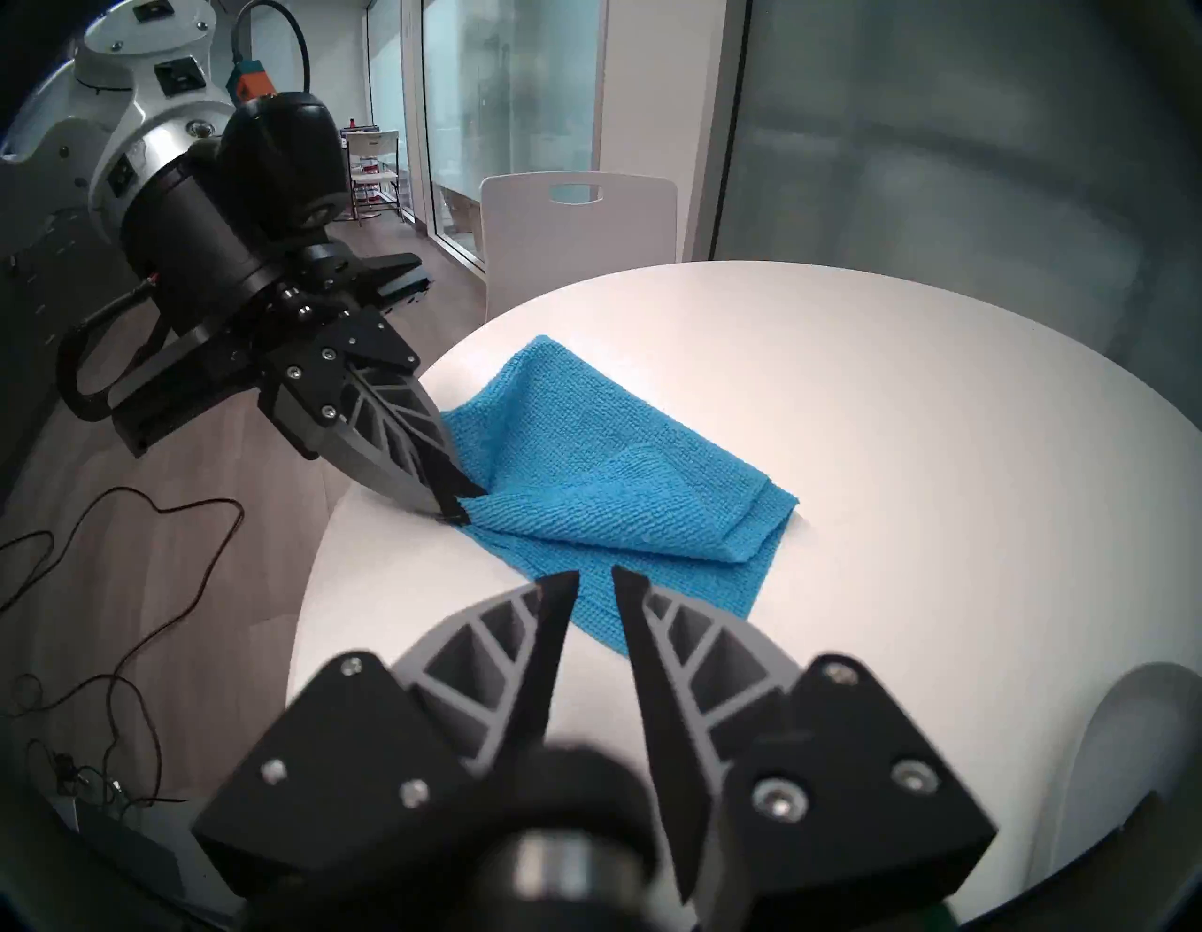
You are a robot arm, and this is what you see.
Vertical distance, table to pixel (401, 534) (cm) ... 0.0
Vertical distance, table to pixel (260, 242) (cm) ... 11.2
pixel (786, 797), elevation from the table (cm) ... 8.8
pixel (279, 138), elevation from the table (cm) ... 14.4
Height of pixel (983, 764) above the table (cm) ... 0.0
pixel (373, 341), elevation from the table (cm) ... 6.8
